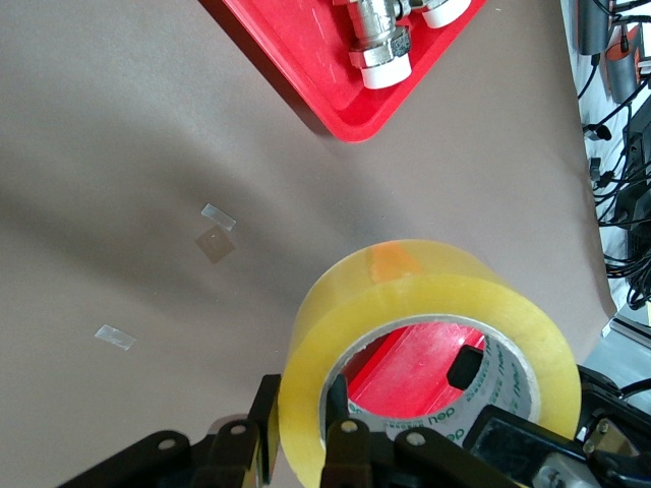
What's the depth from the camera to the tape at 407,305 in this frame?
130 millimetres

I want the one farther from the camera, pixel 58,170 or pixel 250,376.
pixel 250,376

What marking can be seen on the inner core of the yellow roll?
Repeated printed lettering

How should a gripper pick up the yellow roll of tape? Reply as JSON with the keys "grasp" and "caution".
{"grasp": "pinch the ring wall with one finger inside the hole and one outside", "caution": "avoid squeezing hard enough to crush the core"}

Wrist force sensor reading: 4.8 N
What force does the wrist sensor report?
The wrist sensor reports a force of 4.8 N.

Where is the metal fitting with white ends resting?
In the red tray

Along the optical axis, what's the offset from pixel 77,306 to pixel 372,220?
129 millimetres

